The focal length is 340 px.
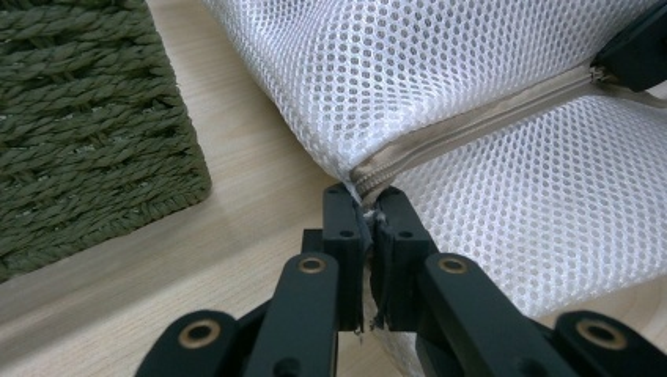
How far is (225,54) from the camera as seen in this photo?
0.26 m

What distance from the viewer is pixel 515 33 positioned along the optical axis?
0.14 meters

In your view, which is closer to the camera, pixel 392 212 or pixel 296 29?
pixel 392 212

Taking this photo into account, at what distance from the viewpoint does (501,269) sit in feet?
0.33

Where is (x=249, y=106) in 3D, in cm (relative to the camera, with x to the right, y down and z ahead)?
(-5.4, -5.3, 21.8)

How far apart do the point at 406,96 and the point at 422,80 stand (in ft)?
0.09

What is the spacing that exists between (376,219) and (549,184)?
0.08 m

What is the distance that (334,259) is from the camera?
0.07 metres

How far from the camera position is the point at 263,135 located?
0.20m

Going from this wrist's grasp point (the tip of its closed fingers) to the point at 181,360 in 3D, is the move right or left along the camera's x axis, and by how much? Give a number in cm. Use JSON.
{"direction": "left", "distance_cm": 3.2}

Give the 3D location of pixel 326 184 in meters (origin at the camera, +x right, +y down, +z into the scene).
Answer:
(-0.004, -0.002, 0.179)

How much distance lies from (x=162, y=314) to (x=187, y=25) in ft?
0.82

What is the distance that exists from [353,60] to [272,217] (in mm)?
84

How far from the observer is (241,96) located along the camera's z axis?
22.4 cm

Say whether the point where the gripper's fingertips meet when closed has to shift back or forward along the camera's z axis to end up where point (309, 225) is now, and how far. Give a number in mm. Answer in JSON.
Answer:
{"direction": "forward", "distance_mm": 48}

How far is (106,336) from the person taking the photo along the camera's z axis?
0.12 metres

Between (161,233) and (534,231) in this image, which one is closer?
(534,231)

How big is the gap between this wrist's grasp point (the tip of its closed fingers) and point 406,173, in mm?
22

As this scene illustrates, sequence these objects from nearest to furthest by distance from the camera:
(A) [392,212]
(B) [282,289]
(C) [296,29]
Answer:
1. (B) [282,289]
2. (A) [392,212]
3. (C) [296,29]

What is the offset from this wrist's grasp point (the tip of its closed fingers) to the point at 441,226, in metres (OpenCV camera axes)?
(0.026, 0.005, -0.002)

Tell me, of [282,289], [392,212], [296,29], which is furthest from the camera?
[296,29]

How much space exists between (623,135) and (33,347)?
247 millimetres

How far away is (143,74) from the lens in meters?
0.11

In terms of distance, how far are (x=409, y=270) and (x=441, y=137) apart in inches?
2.55

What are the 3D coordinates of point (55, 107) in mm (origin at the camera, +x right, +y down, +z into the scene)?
(-84, -25, 102)

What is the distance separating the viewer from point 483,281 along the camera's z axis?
0.06 m
